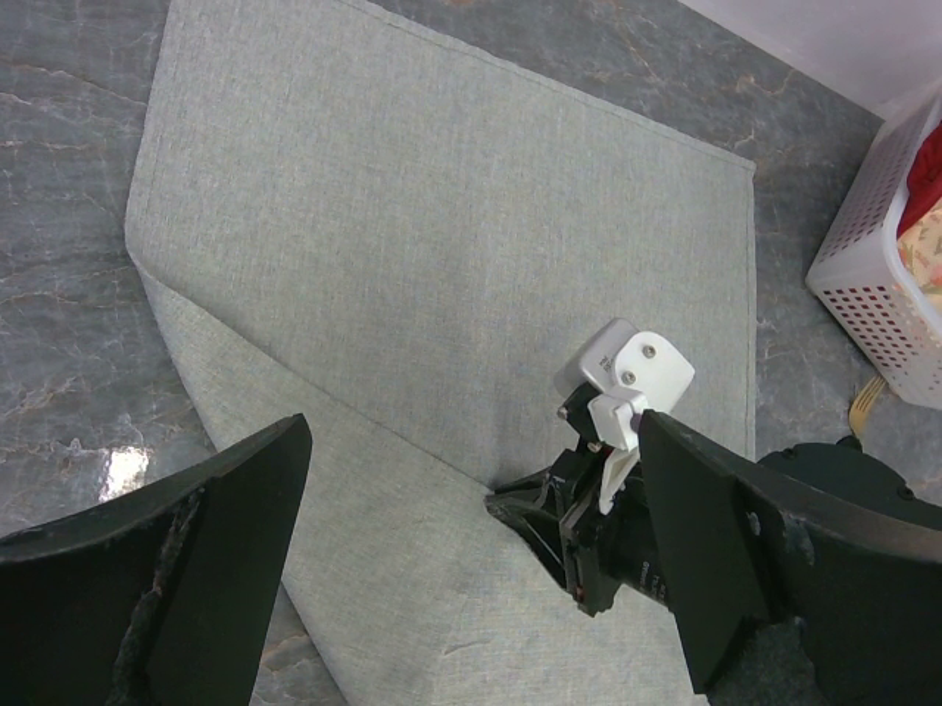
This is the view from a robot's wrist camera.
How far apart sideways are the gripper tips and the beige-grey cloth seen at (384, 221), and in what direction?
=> Something like 6.1 cm left.
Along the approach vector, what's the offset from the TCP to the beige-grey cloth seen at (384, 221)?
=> Around 23.4 cm forward.
